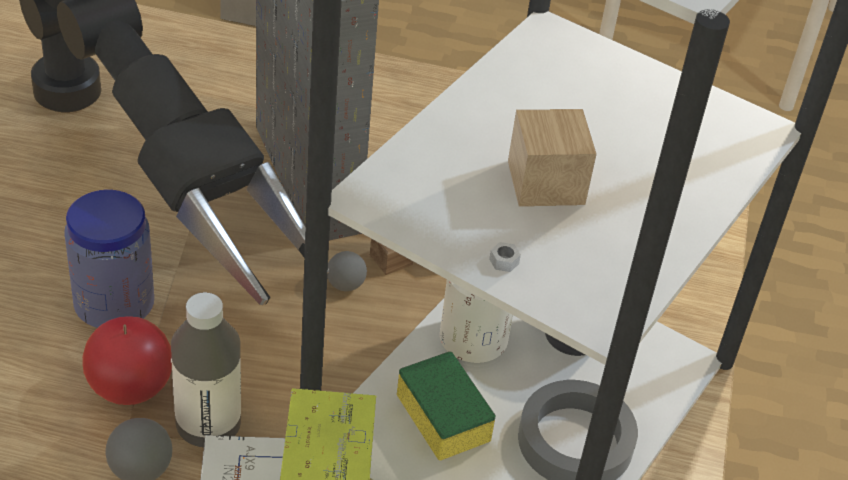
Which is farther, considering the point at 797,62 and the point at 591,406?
the point at 797,62

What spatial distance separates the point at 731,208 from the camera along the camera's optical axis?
3.706ft

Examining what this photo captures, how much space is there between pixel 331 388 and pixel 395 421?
0.073 metres

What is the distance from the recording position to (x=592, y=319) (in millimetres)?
1034

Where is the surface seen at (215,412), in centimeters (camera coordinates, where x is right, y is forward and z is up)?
(-18.1, 126.3, -15.0)

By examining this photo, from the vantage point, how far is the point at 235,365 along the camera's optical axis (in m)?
1.242

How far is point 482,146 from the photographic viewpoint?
1.158m

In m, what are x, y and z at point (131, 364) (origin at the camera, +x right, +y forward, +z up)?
(-0.256, 1.274, -0.109)

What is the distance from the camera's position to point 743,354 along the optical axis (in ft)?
7.713

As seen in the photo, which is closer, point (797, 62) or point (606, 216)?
point (606, 216)

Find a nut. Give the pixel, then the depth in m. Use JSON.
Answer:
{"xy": [507, 252], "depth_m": 1.069}

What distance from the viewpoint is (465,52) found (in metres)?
2.862

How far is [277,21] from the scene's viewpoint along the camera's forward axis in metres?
1.425

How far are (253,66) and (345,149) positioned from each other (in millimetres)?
323

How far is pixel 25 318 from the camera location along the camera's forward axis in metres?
1.387

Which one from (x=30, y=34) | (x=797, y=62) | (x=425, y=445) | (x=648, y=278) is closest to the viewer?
(x=648, y=278)

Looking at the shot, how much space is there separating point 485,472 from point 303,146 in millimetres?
370

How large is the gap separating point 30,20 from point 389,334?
0.518 m
